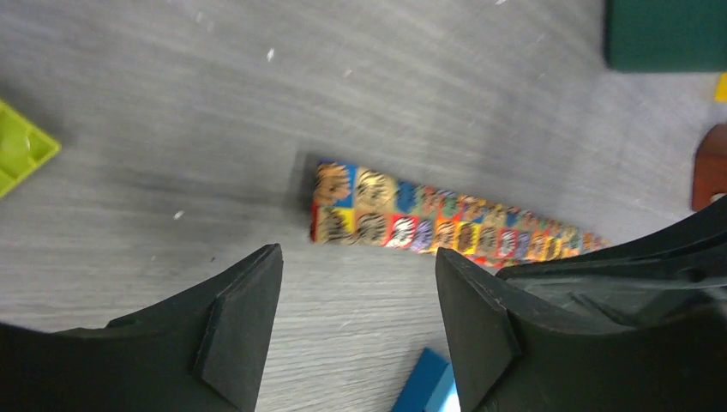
- So how far away from us is the spot at 614,86 in this picture? No need to be exact.
- About 32 centimeters from the camera.
- Need to know how much deeper the spot at 99,248 is than the spot at 563,375. No need to be exact.
- Something like 7 centimeters.
- Quick one: the spot at 454,183 nearer the lens than the spot at 537,178?
- Yep
- What depth does the camera see the spot at 152,258 at? No need to be exact.
- 14 centimeters, roughly.
- Estimate depth: the spot at 511,263. No need to be exact.
- The spot at 511,263 sits about 27 centimeters away.
- Distance between the spot at 537,178 and the spot at 511,263 please
No need to be exact.
- Estimated: 7 centimeters.
